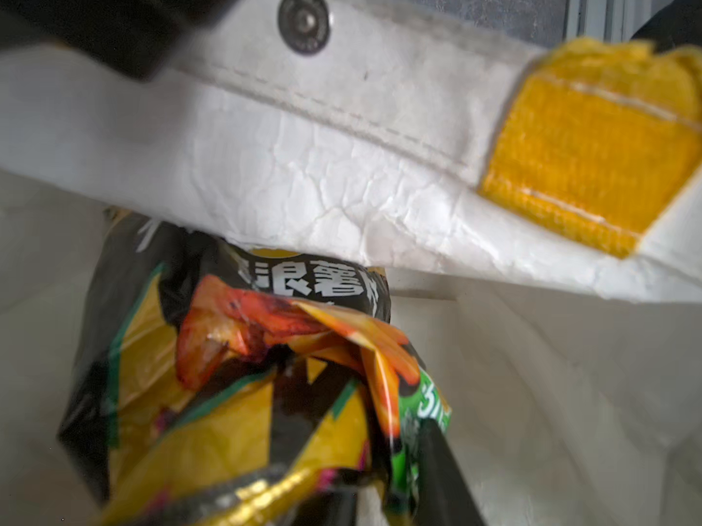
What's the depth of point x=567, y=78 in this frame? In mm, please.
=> roughly 64 mm
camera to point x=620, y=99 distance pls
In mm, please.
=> roughly 61 mm
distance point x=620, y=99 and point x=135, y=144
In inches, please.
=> roughly 5 in
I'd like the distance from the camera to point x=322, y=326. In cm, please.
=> roughly 9 cm
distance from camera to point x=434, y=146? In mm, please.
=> roughly 81 mm
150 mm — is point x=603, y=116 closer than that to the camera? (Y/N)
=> Y
